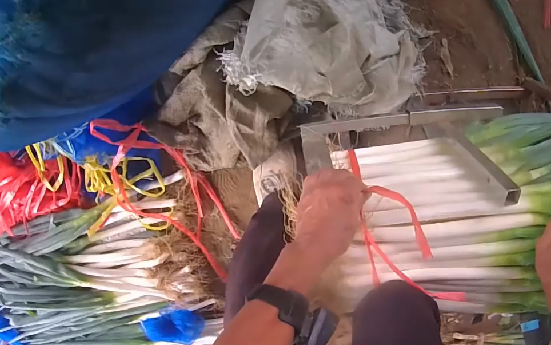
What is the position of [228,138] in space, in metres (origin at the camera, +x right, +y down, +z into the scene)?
(-0.097, -0.071, 0.722)

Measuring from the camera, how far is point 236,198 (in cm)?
90.7

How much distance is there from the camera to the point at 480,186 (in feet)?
1.473

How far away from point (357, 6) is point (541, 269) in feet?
1.875

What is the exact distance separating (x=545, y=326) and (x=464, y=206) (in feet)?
0.717

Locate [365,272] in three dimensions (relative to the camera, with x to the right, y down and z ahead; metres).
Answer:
(0.135, 0.149, 0.503)

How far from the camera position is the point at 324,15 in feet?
1.983

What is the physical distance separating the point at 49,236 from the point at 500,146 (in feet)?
3.682

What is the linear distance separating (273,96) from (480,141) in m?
0.396

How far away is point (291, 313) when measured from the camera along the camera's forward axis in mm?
329

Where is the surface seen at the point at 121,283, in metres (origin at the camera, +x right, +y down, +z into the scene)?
(-0.460, 0.298, 0.919)

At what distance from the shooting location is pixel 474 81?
0.766 m

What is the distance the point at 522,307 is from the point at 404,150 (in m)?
0.351

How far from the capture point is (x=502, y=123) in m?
0.570

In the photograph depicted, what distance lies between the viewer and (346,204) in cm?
41.8

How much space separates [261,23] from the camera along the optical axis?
46.4 cm

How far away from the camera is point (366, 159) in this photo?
574mm
